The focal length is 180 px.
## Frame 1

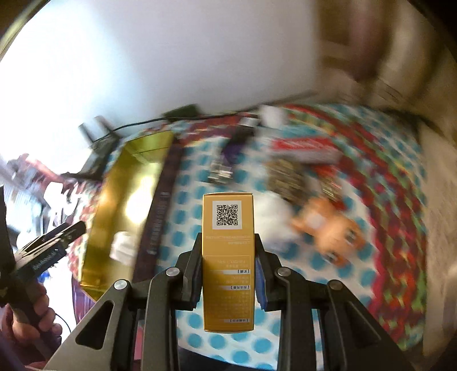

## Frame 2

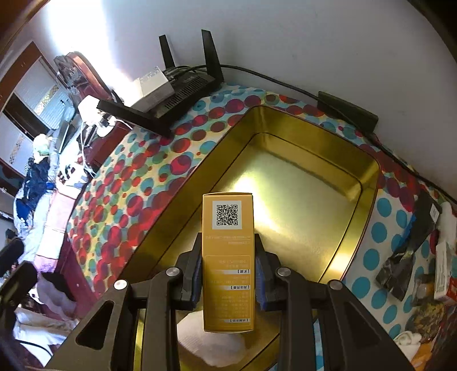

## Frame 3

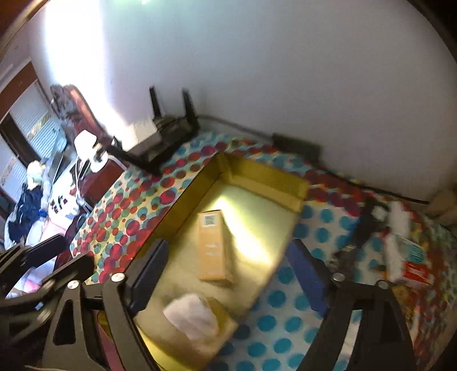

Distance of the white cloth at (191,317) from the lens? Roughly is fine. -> 0.15 metres.
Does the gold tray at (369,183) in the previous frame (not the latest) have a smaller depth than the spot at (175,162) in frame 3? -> Yep.
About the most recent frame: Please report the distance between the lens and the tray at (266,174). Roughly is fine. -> 0.26 metres.
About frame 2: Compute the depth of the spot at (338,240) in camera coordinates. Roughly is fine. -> 0.15 metres.
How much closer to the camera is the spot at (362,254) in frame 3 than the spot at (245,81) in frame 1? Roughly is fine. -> 0.10 metres.
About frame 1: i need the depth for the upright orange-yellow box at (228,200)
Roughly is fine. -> 0.10 metres.
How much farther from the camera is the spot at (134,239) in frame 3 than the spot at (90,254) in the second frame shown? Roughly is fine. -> 0.06 metres.
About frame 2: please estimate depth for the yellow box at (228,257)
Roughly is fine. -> 0.09 metres.
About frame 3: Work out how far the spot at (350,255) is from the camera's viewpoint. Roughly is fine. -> 0.17 metres.
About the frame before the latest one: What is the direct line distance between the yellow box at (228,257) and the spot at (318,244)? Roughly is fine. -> 0.11 metres.
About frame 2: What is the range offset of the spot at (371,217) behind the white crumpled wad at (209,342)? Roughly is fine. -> 0.05 metres.
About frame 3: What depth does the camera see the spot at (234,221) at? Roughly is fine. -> 0.26 metres.
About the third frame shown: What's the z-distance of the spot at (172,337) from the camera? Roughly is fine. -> 0.17 metres.
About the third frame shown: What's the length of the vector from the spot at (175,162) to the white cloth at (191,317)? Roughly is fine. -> 0.30 metres.
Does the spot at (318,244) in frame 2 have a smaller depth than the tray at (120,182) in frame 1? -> Yep.
